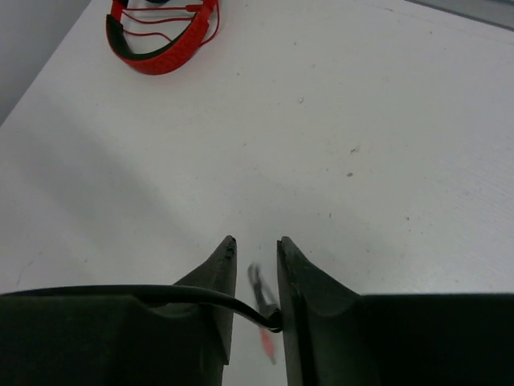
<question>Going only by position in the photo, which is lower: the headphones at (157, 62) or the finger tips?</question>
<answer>In the photo, the finger tips appear lower than the headphones at (157, 62).</answer>
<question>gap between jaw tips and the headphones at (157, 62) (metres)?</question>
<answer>The gap from the gripper tips to the headphones at (157, 62) is around 0.372 m.</answer>
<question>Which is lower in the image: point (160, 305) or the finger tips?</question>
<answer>Point (160, 305) is lower in the image.</answer>
